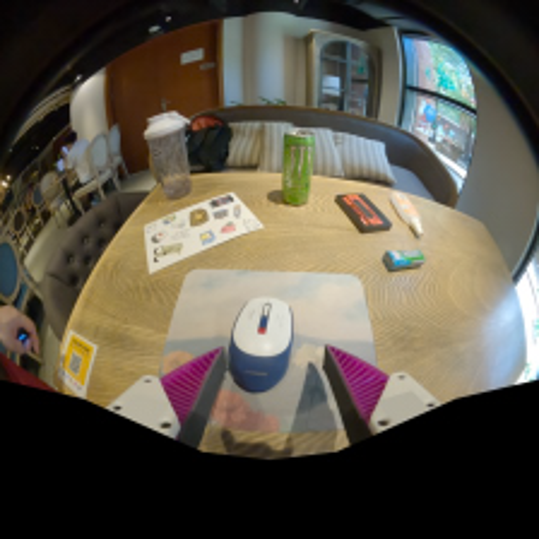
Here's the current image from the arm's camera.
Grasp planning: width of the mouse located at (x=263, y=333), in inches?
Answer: Looks like 2.3in.
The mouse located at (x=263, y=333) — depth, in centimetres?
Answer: It's 20.3cm away.
